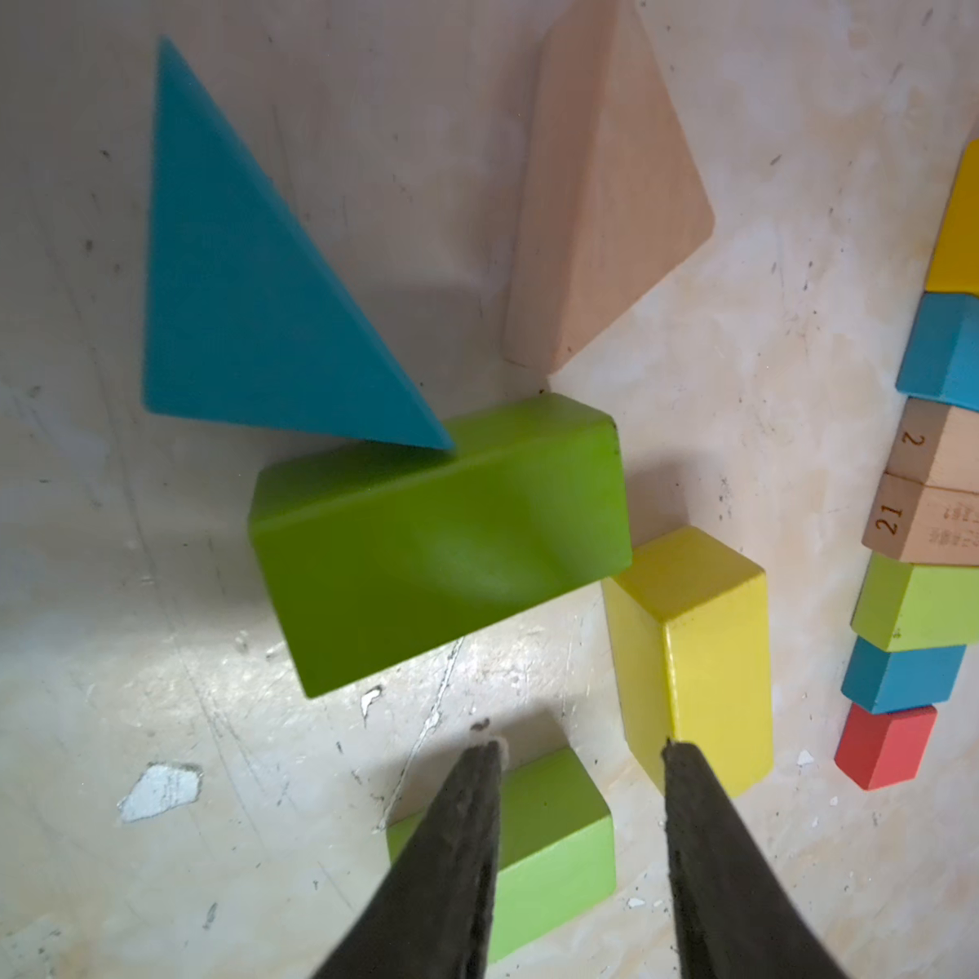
**From the viewpoint of someone looking back toward the camera, is the teal wedge at (243, 281) left of the dark green bar at (440, 533)?**
no

**Were the yellow bar at (697, 653) and the teal wedge at (243, 281) swapped, would the camera then see the yellow bar at (697, 653) to the right or left of the teal wedge at (243, 281)?**
left

**In the OpenGL convention, where the camera looks down the negative z axis, which object has a z value nearer to zero, the yellow bar at (697, 653) or the teal wedge at (243, 281)?**
the teal wedge

**Turn the picture upside down. Is the dark green bar at (440, 533) now to the right or left of the yellow bar at (697, 653)?**
right

